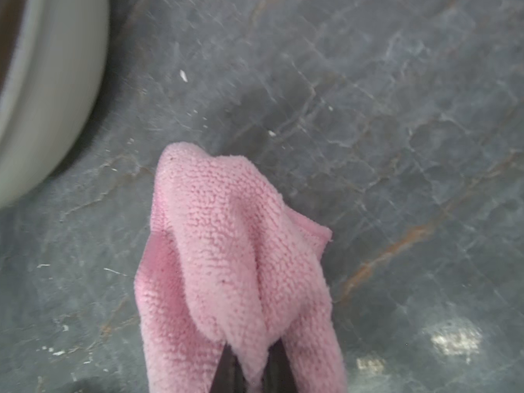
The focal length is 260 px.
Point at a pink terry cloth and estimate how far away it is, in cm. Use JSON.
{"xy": [231, 282], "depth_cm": 7.9}
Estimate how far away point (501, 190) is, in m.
0.12
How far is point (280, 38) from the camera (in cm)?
16.7
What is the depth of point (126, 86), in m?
0.21
